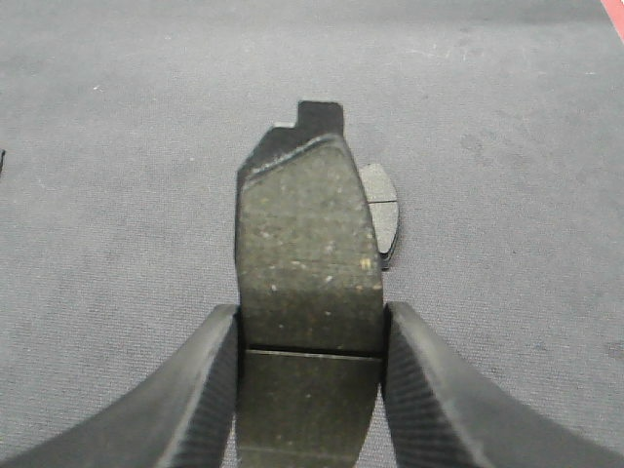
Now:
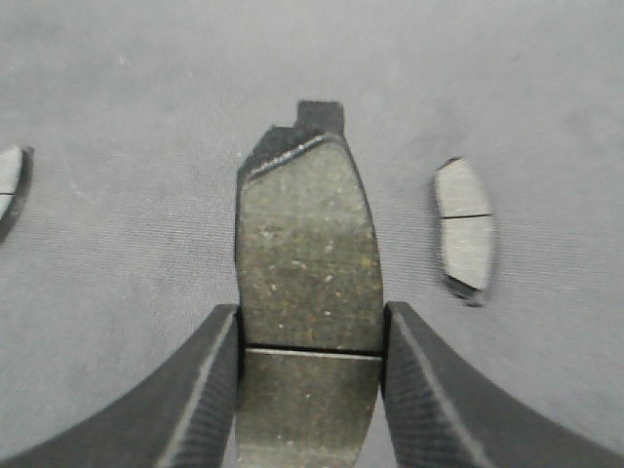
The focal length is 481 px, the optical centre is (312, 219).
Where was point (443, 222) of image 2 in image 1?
hidden
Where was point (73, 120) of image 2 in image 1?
[46, 130]
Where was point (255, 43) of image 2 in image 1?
[213, 80]
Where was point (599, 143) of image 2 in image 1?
[486, 156]
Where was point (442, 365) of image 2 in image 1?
on the gripper
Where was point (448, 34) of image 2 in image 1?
[372, 79]
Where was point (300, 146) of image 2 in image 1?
moved
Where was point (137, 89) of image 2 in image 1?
[107, 109]
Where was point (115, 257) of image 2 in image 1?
[70, 236]
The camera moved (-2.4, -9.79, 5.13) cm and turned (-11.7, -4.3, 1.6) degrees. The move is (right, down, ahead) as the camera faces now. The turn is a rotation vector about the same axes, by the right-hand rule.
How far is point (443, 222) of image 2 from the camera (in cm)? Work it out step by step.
Match in image 1: hidden, so can't triangulate
Depth by eye ≈ 34.7 cm
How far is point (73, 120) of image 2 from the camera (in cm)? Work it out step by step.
Match in image 1: (46, 130)
Lens distortion: small
Without the rotation = (46, 130) rotated by (11.7, 4.3, -1.6) degrees = (74, 36)
Shift in y = 36 − 120 = -84 px
Pixels from centre = 36 − 219 = -183 px
Depth = (focal length × move down − pixels from centre × move ahead) ÷ shift = (481 × (-9.79) − (-183) × 5.13) ÷ (-84) = (-4708.99 − (-938.79)) ÷ (-84) = -3770.2 ÷ (-84) = 44.9 cm
